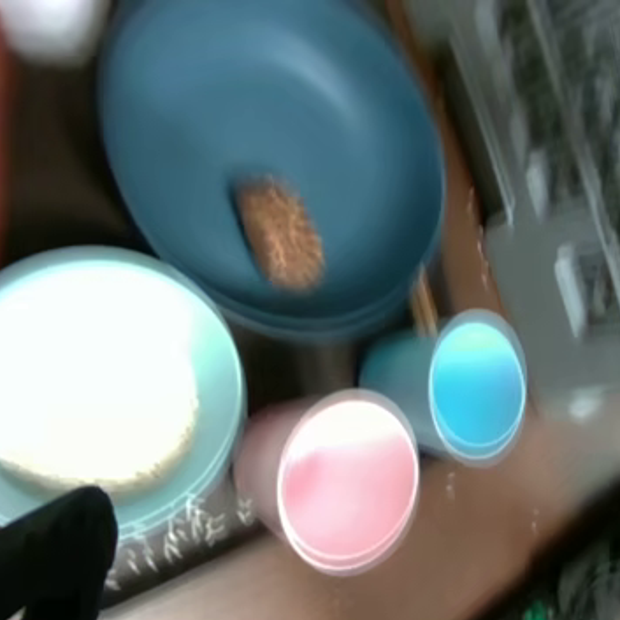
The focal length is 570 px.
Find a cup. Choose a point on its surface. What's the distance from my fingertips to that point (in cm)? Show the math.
Where the fingertips would meet: at (383, 518), depth ≈ 9.5 cm
Cup: at (327, 459), depth ≈ 29.3 cm
Forward = object depth - fingertip depth = 29.3 - 9.5 = 19.8 cm
Right of the fingertips ≈ -3.1 cm
Down from the fingertips ≈ 3.9 cm
Total distance = √(forward² + right² + down²) = √(19.8² + (-3.1)² + 3.9²) = 20.4 cm
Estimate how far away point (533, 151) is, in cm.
40.8
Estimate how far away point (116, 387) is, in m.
0.275
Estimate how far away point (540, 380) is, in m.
0.468
